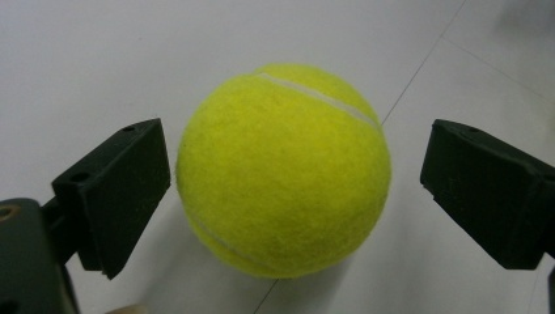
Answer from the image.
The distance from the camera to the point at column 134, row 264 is 11 centimeters.
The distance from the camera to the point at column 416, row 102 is 16 centimeters.
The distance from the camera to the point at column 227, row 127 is 7 centimeters.
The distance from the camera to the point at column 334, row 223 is 7 centimeters.
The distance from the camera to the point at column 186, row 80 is 14 centimeters.
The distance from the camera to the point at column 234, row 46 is 15 centimeters.
